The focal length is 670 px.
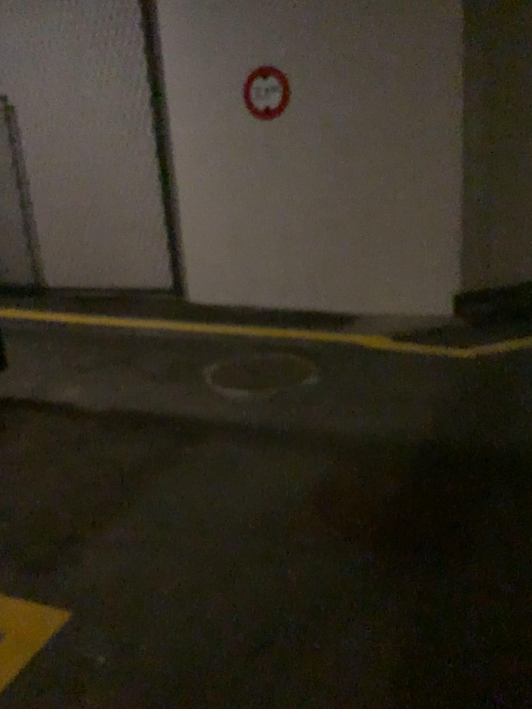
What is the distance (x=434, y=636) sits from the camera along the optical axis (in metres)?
2.08

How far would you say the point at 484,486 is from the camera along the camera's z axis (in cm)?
294

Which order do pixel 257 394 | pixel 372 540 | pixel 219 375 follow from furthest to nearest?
1. pixel 219 375
2. pixel 257 394
3. pixel 372 540

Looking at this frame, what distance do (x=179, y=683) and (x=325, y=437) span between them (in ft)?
5.67

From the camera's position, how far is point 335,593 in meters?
2.30

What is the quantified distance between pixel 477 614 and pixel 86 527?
155 cm

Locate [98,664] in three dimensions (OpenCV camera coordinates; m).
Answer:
(-0.51, 0.94, 2.04)

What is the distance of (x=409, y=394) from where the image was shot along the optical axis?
3991 millimetres

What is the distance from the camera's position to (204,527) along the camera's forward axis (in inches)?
107

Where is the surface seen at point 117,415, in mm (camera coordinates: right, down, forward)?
(-864, 356, 3904)

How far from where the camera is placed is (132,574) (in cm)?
245

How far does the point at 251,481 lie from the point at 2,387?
7.13ft

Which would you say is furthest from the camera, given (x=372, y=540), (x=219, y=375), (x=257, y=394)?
(x=219, y=375)

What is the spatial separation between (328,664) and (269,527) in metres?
0.78

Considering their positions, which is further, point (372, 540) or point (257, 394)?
point (257, 394)

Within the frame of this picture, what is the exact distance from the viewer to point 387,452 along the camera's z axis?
10.8 feet

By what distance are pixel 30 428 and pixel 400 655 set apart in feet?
8.33

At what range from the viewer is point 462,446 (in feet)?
10.9

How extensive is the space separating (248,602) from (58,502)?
3.70 feet

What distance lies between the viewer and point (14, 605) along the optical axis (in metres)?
2.33

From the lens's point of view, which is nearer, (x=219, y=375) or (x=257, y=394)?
(x=257, y=394)

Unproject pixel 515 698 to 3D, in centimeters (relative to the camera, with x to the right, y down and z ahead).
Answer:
(68, 94, 184)

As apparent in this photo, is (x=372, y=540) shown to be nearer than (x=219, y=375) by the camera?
Yes
